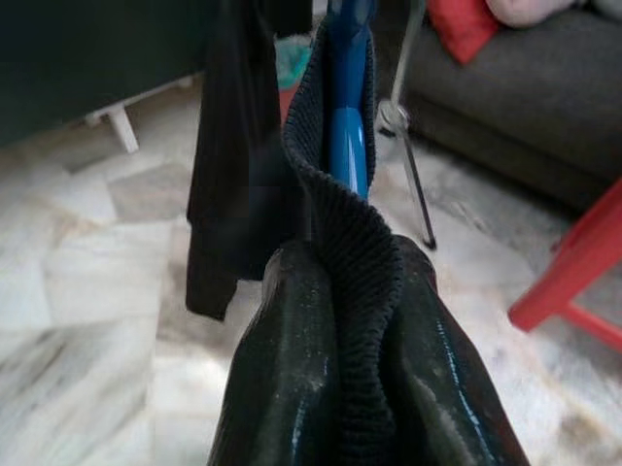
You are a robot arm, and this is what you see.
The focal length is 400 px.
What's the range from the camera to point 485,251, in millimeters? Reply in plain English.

The z-distance from the camera to point 485,251 is 1017 millimeters.

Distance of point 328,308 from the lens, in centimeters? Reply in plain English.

Point 328,308 appears at a camera distance of 6.5 centimeters.

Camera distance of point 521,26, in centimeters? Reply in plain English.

The z-distance from the camera to point 521,26 is 91.3 centimeters.

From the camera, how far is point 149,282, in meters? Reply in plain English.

The distance from the camera to point 149,282 is 0.935 meters.

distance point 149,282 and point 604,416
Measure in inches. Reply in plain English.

The distance separating point 149,282 and point 604,416 is roughly 40.1 inches.

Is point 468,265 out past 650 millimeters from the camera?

Yes

